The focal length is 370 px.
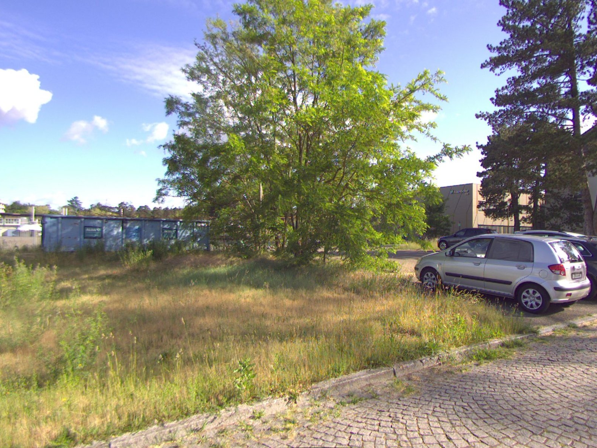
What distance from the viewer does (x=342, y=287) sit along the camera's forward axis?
29.5 ft

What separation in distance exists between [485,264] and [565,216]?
47.0m

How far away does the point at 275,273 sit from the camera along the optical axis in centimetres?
1008

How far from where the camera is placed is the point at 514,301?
7.82 meters

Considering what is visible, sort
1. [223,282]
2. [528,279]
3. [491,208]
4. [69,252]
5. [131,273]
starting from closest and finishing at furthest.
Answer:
[528,279] → [223,282] → [131,273] → [69,252] → [491,208]

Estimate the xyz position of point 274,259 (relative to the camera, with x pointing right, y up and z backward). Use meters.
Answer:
(-0.73, -1.07, -11.57)

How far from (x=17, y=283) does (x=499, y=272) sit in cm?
920

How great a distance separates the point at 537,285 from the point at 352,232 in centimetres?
401

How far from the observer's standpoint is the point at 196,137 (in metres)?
14.5

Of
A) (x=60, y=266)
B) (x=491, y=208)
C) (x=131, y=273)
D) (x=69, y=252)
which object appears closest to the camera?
(x=131, y=273)

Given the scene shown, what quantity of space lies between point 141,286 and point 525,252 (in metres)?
8.47

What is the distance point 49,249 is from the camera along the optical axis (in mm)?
14932

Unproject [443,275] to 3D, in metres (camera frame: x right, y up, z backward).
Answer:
(3.54, -1.21, -8.75)

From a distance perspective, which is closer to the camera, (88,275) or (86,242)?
(88,275)

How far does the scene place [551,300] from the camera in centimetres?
680

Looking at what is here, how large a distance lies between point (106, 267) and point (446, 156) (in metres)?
11.3

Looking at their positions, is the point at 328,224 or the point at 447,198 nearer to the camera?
the point at 328,224

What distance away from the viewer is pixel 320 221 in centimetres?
1022

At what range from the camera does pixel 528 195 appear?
4450 centimetres

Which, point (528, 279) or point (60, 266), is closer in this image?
point (528, 279)

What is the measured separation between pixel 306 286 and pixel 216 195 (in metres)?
9.48

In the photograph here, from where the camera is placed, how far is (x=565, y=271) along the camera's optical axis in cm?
688

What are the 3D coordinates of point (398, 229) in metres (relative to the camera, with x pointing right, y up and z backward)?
(2.68, -0.14, -9.68)
